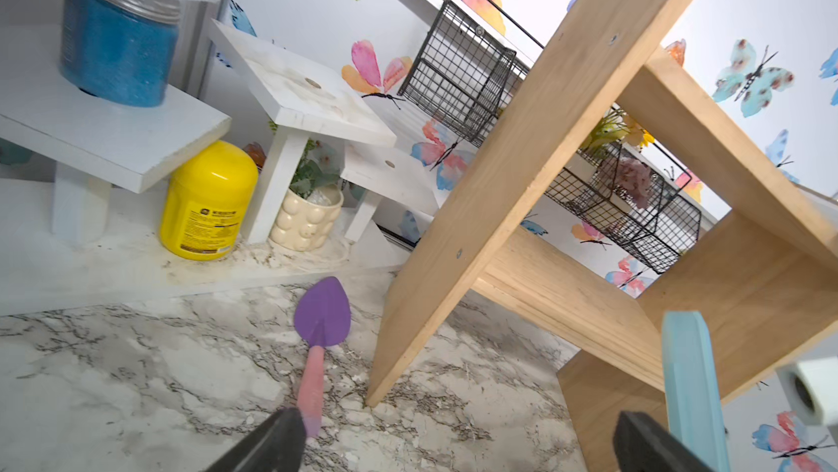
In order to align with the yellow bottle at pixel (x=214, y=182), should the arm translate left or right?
left
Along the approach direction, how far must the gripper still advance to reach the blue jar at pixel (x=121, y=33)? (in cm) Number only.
22.9
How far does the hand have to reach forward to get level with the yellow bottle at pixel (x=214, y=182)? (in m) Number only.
0.261
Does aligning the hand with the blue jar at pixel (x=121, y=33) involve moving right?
No
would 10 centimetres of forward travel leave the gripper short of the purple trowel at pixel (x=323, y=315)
Yes
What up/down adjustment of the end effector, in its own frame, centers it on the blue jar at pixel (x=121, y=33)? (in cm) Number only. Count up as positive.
10.3
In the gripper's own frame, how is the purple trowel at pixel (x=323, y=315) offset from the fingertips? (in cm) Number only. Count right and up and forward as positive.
[-17.8, -19.6, 28.7]
